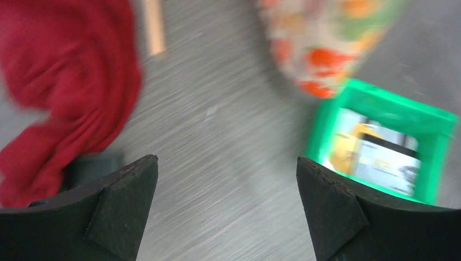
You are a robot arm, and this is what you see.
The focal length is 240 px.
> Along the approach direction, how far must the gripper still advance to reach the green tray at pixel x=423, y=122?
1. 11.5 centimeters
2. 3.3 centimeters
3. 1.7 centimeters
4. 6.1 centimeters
1
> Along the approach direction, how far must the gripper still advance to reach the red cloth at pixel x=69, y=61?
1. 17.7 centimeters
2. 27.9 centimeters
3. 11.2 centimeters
1
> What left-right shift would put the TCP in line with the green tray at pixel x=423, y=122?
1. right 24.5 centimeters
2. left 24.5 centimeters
1
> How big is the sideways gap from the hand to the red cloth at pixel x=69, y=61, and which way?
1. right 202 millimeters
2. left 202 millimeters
2
